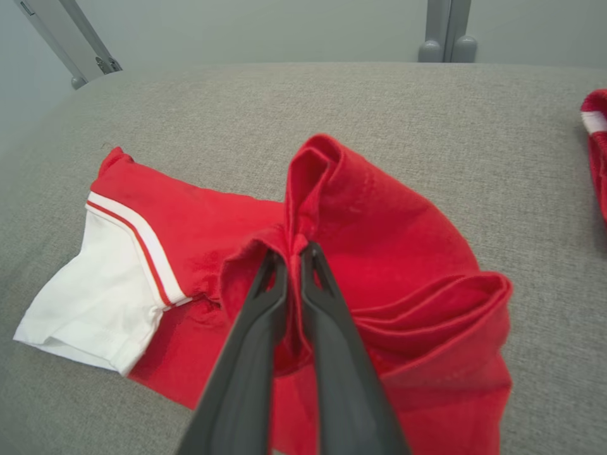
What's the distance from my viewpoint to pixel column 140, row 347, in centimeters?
approximately 18.1 centimeters

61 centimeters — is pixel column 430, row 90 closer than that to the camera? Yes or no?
yes

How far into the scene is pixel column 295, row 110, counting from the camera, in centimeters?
approximately 29.9 centimeters

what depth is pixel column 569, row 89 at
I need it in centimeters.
approximately 25.6 centimeters

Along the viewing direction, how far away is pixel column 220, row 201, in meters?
approximately 0.232 meters

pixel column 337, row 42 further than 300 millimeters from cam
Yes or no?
yes

